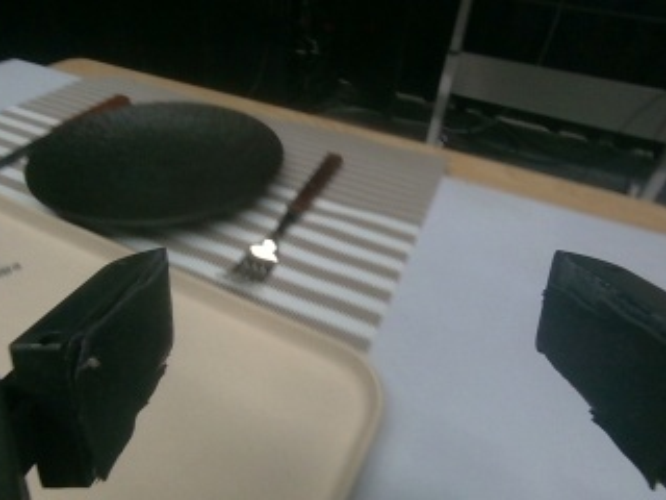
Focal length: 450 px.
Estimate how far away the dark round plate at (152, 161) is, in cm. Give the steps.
True size: about 20.7 cm
Edges: (27, 154), (278, 174)
Size in pixels = sqrt((278 - 27)^2 + (174 - 154)^2) = 252 px
Distance from the camera = focal length * true size / size in pixels = 450 * 20.7 / 252 = 37.0 cm
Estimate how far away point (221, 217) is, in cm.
35.5
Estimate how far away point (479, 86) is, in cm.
161.5
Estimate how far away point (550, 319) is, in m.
0.091
